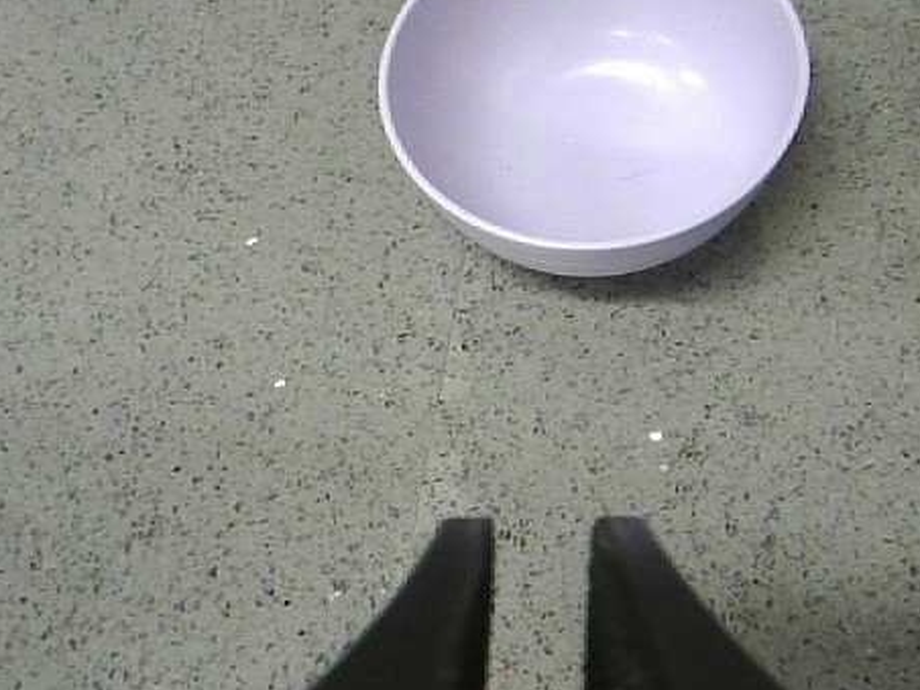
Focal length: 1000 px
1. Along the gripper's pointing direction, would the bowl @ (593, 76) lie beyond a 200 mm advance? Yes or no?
yes
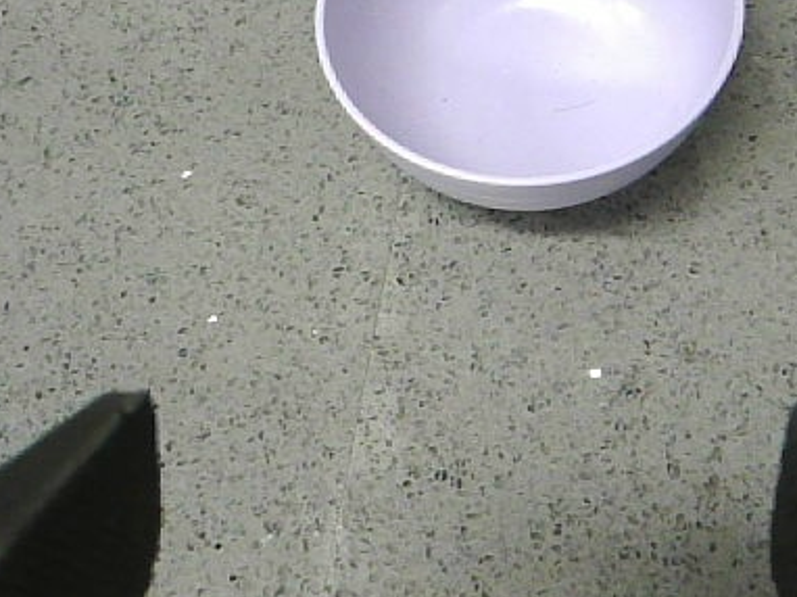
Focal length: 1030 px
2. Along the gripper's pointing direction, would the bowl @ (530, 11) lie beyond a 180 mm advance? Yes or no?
yes
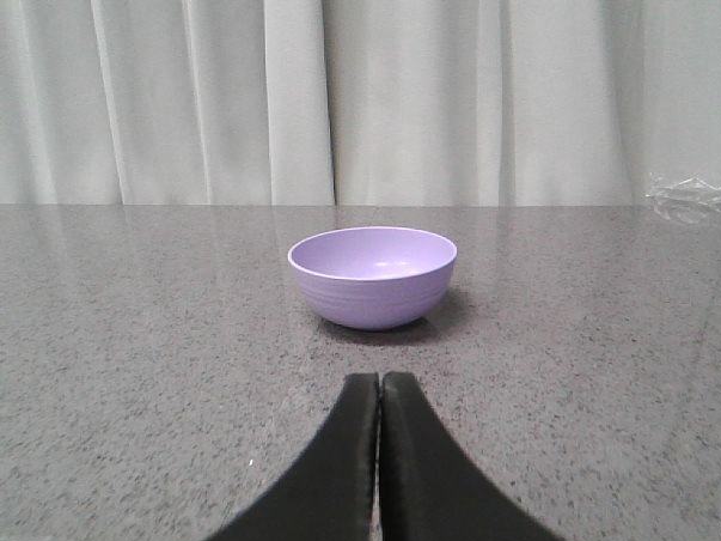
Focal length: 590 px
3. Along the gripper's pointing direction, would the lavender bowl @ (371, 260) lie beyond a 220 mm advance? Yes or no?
yes
